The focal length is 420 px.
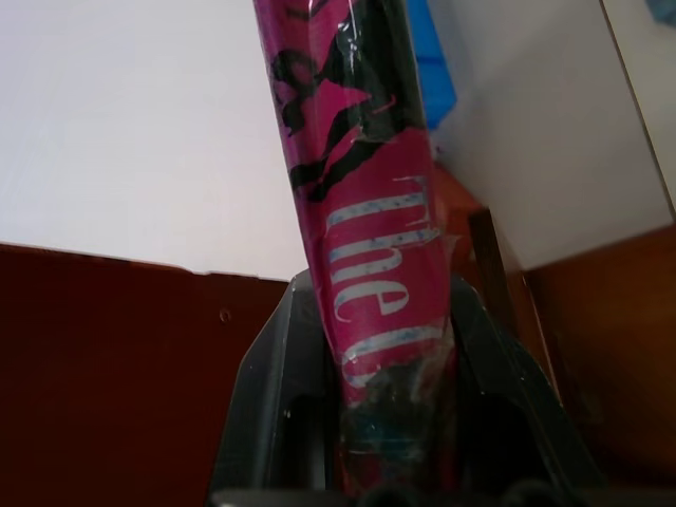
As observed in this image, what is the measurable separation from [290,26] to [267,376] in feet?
0.171

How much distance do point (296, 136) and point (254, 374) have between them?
3.6 cm

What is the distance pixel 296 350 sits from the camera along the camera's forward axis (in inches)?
2.53

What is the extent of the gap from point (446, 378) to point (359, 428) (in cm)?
1.5

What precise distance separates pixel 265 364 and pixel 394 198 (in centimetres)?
3.2

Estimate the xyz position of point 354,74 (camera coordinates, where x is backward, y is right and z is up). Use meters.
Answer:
(-0.059, 0.002, 0.026)

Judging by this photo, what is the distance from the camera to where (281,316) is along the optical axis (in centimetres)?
7.2

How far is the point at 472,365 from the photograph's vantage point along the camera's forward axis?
0.061 m

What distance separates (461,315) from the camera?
0.071 meters

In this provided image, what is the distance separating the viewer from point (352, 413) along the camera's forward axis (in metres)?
0.061

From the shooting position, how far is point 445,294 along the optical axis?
0.202 ft

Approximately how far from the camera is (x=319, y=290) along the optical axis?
0.207 ft

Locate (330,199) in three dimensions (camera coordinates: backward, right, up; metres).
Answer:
(-0.060, -0.001, 0.008)

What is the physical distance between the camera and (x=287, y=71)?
6.2 centimetres

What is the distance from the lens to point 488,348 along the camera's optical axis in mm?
65

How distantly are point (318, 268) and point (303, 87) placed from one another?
27mm

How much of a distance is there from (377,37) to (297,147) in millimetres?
19

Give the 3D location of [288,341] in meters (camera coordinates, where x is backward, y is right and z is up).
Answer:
(-0.066, -0.008, -0.014)
